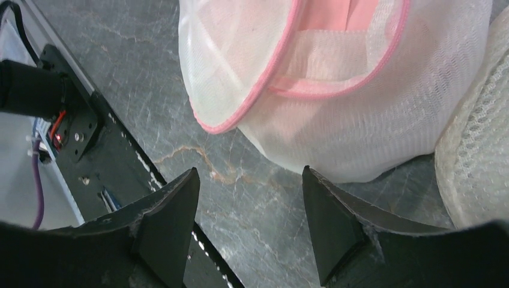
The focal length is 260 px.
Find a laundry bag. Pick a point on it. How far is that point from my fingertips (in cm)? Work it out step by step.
Where the fingertips would meet: at (250, 174), depth ≈ 15.0 cm
Laundry bag: at (336, 77), depth ≈ 12.1 cm
Ahead = object depth − fingertip depth = 12.1 − 15.0 = -2.9 cm
Right of the fingertips ≈ 4.1 cm
Down from the fingertips ≈ -4.8 cm
Distance = √(ahead² + right² + down²) = √((-2.9)² + 4.1² + (-4.8)²) = 6.9 cm
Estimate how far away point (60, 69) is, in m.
0.349
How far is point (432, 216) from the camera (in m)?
0.144
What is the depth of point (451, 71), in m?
0.109
